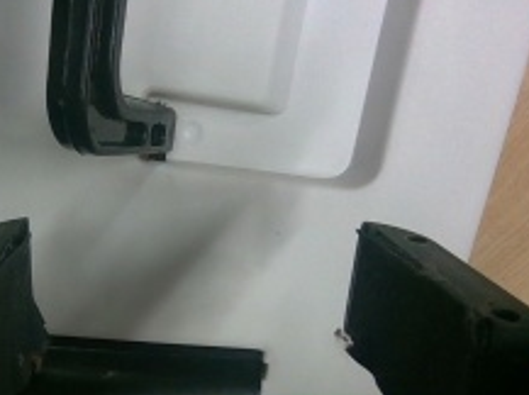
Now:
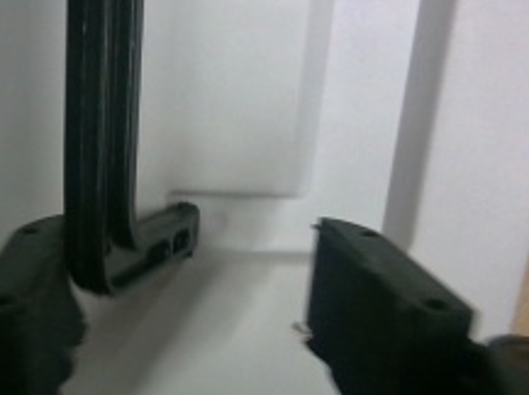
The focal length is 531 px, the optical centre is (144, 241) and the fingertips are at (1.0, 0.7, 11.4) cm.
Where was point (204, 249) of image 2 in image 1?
[178, 158]
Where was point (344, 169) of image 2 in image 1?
[321, 89]
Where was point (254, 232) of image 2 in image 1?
[230, 146]
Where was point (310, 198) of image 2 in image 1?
[286, 115]
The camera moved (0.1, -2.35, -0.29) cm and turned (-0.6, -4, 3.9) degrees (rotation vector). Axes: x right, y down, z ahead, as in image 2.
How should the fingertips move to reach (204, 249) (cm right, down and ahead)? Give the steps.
Match in image 1: (178, 158)
Lens distortion: small
Corrected for the turn = (178, 158) rotated by (0.6, 4, -3.9) degrees = (210, 148)
Shift in y = 148 - 249 = -101 px
Pixels from centre = 148 - 241 = -93 px
Depth = (focal length * move down - pixels from centre * move ahead) / shift = (531 * (-2.35) - (-93) * (-0.29)) / (-101) = (-1247.85 - 26.97) / (-101) = -1274.82 / (-101) = 12.6 cm
Right of the camera = (x - centre x) * depth / focal length = (204 - 144) * 12.6 / 531 = 1.4 cm
Down from the camera = (y - centre y) * depth / focal length = (249 - 241) * 12.6 / 531 = 0.2 cm
Offset = (right, down, depth) - fingertips = (1.4, 0.2, 12.6) - (1.0, 0.7, 11.4) = (0.4, -0.5, 1.2) cm
Between the fingers? maybe
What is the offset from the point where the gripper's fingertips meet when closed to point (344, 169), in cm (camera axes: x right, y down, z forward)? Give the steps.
Match in image 1: (321, 89)
Lens distortion: small
Corrected for the turn = (321, 89) rotated by (0.6, 4, -3.9) degrees = (352, 66)
Shift in y = 66 - 169 = -103 px
Pixels from centre = 66 - 241 = -175 px
Depth = (focal length * move down - pixels from centre * move ahead) / shift = (531 * (-2.35) - (-175) * (-0.29)) / (-103) = (-1247.85 - 50.75) / (-103) = -1298.6 / (-103) = 12.6 cm
Right of the camera = (x - centre x) * depth / focal length = (344 - 144) * 12.6 / 531 = 4.7 cm
Down from the camera = (y - centre y) * depth / focal length = (169 - 241) * 12.6 / 531 = -1.7 cm
Offset = (right, down, depth) - fingertips = (4.7, -1.7, 12.6) - (1.0, 0.7, 11.4) = (3.7, -2.4, 1.2) cm
Between the fingers? no
